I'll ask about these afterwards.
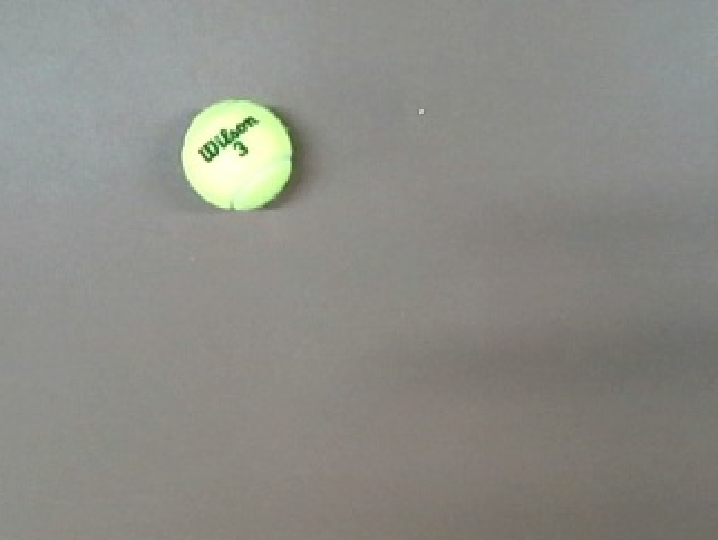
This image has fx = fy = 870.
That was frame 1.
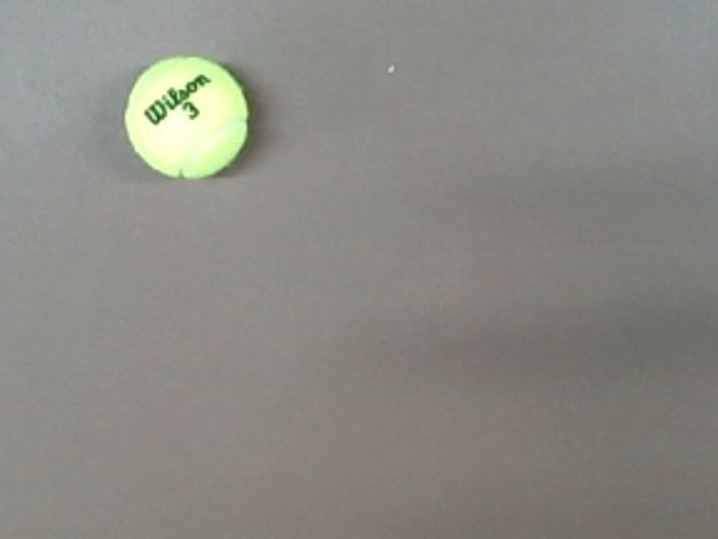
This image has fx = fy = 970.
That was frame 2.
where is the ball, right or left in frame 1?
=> Left
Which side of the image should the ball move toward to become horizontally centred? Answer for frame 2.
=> Right
